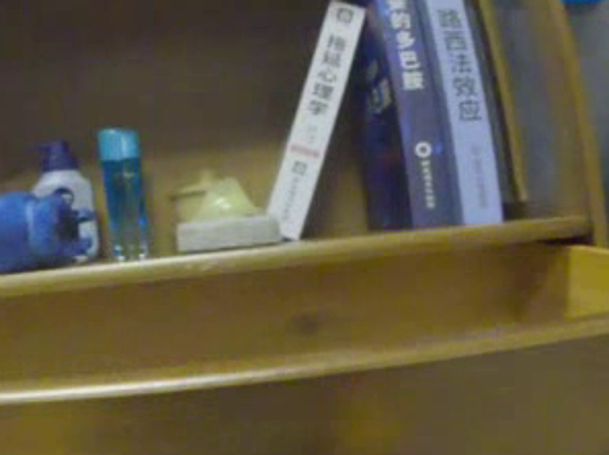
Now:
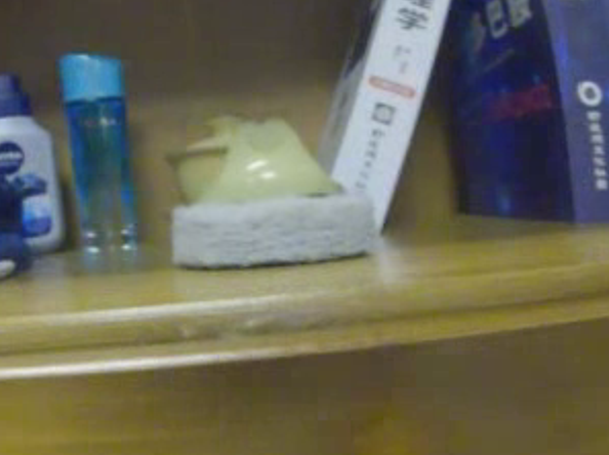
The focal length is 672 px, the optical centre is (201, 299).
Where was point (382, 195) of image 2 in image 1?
[298, 217]
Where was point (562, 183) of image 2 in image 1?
[407, 205]
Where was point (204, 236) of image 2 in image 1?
[192, 237]
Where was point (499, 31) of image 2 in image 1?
[377, 109]
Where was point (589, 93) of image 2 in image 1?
[423, 149]
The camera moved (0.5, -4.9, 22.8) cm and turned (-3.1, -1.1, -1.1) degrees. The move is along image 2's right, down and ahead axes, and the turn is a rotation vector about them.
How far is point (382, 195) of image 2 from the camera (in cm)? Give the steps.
Match in image 1: (298, 217)
Lens distortion: too large to triangulate
Depth ≈ 32.9 cm
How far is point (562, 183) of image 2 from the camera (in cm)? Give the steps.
Match in image 1: (407, 205)
Lens distortion: too large to triangulate
Depth ≈ 29.5 cm
